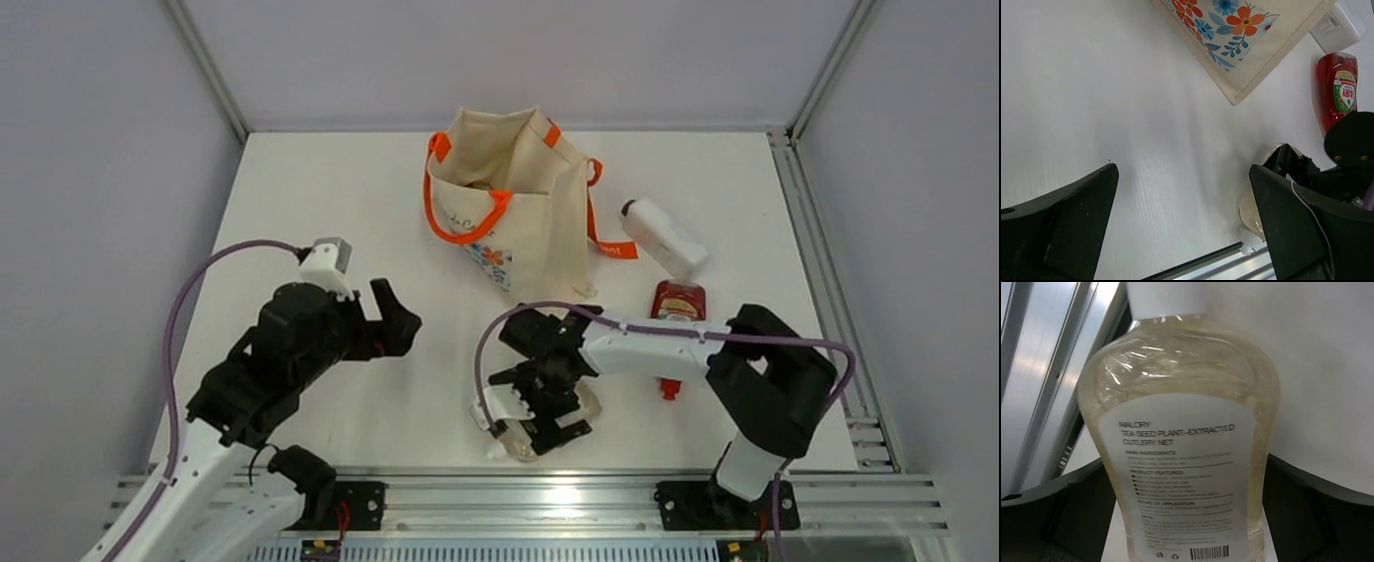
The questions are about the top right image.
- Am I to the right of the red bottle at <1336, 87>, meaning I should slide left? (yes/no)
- no
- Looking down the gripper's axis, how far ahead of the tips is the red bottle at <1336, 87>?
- approx. 295 mm
